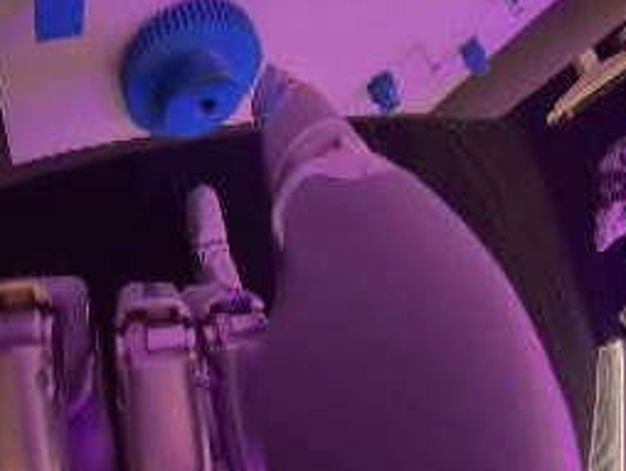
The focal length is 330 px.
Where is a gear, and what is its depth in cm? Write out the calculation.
Position in the image: (191, 67)
Endpoints: (189, 1), (189, 136)
Size in pixels = 136 - 1 = 135 px
True size ≈ 4.5 cm
Distance = focal length * true size / size in pixels = 330 * 4.5 / 135 = 11.0 cm
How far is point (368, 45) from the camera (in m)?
0.188
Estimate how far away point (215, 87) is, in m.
0.120
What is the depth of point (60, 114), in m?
0.112
